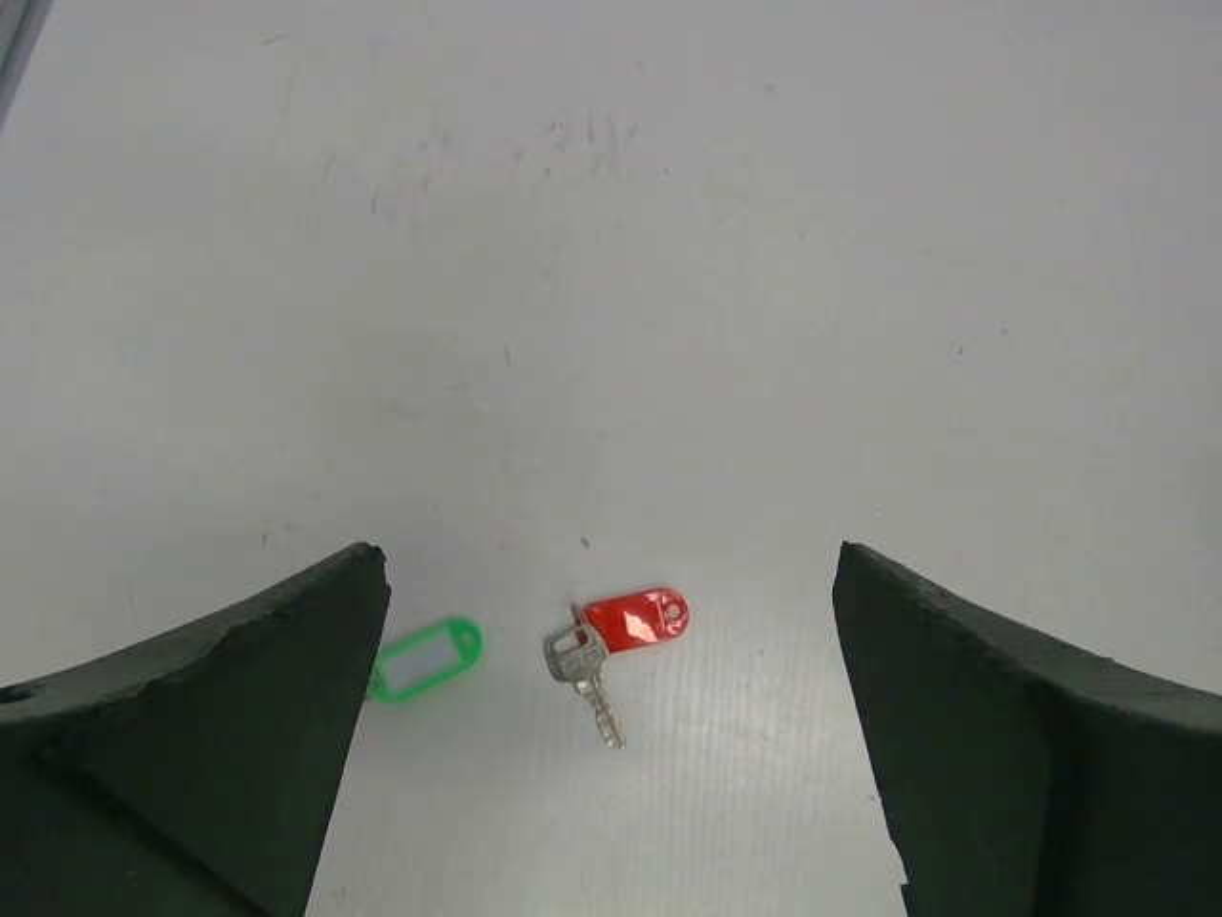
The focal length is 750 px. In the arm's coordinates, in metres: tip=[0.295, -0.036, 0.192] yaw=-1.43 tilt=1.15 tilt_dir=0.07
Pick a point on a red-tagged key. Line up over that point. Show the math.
Red-tagged key: at (642, 619)
Spot straight below the gripper: (555, 616)
Gap right in the picture ≈ 0.036 m
Gap up in the picture ≈ -0.001 m
Picture right, in the arm's axes = (cos(yaw), sin(yaw)) = (cos(-1.43), sin(-1.43)) = (0.140, -0.990)
Picture up, in the arm's axes = (-sin(yaw), cos(yaw)) = (0.990, 0.140)
Move = gap right × picture right + gap up × picture up = 0.036 × (0.140, -0.990) + (-0.001) × (0.990, 0.140) = (0.004, -0.036) m
Target = tip + move = (0.295, -0.036) + (0.004, -0.036) = (0.299, -0.072) m
Distance to move = √(0.004² + (-0.036)²) = 0.036 m
Already lined up (within 0.02 m)? 0.036 ≥ 0.02, so no
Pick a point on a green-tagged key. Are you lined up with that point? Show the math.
Green-tagged key: at (434, 654)
Spot straight below the gripper: (555, 616)
Gap right in the picture ≈ -0.049 m
Gap up in the picture ≈ -0.016 m
Picture right, in the arm's axes = (cos(yaw), sin(yaw)) = (cos(-1.43), sin(-1.43)) = (0.140, -0.990)
Picture up, in the arm's axes = (-sin(yaw), cos(yaw)) = (0.990, 0.140)
Move = gap right × picture right + gap up × picture up = -0.049 × (0.140, -0.990) + (-0.016) × (0.990, 0.140) = (-0.023, 0.046) m
Target = tip + move = (0.295, -0.036) + (-0.023, 0.046) = (0.272, 0.010) m
Distance to move = √((-0.023)² + 0.046²) = 0.051 m
Lined up (within 0.02 m)? 0.051 ≥ 0.02, so no
